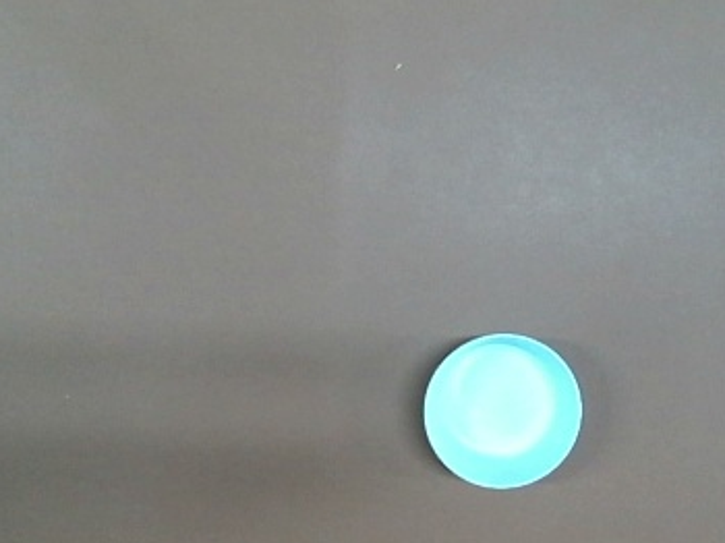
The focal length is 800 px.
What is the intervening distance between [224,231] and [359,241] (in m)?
0.108

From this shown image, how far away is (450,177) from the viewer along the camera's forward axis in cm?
63.7

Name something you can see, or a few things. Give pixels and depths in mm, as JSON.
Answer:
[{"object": "blue bowl", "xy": [504, 411], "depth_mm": 629}]

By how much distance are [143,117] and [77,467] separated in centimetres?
29.1

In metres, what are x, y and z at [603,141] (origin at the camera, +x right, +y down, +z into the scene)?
(0.189, -0.101, 0.627)

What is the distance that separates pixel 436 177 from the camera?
638 mm

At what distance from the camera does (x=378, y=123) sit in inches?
25.22

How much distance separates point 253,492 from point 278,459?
0.035m

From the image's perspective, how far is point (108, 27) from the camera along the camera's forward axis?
65.6cm

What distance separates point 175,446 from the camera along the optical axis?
0.661 meters

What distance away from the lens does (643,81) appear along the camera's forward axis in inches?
24.52

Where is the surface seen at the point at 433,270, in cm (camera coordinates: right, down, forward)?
(5.8, 0.0, 64.1)

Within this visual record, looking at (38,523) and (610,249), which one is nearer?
(610,249)

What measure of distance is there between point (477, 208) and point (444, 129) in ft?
0.218

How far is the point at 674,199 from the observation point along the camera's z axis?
0.623 metres

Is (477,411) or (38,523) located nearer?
(477,411)

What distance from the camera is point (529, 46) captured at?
0.629 m
